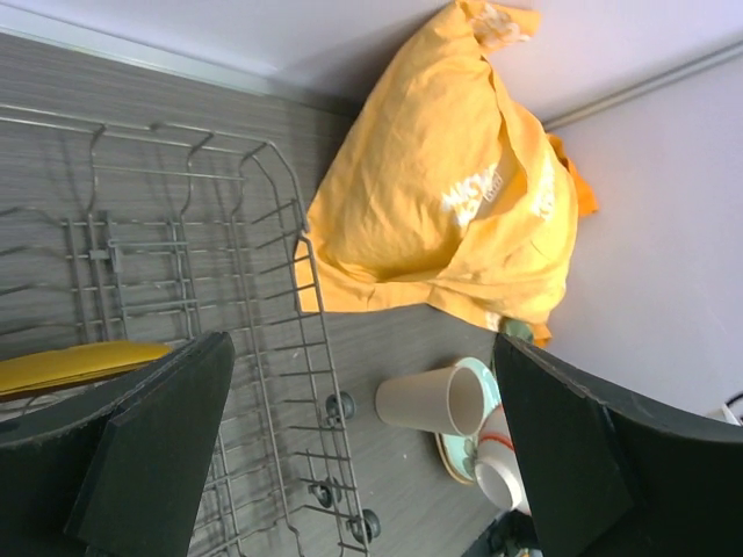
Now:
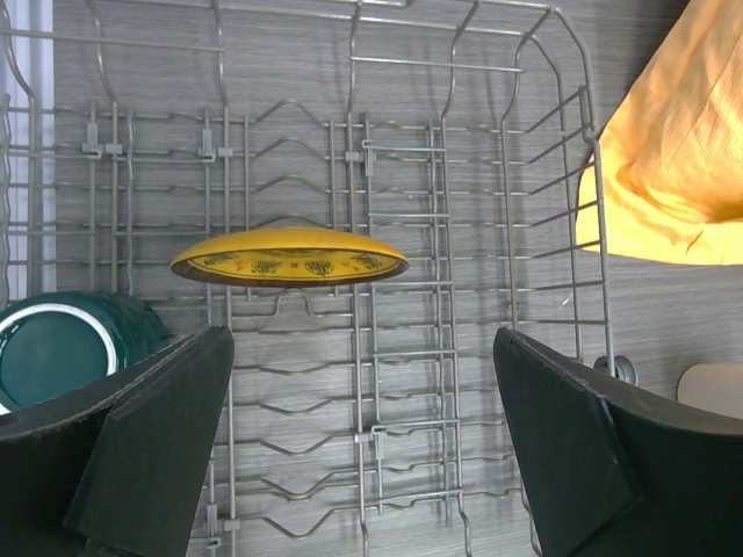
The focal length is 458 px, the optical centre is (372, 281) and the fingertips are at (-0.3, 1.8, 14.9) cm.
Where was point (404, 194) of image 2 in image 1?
[153, 285]
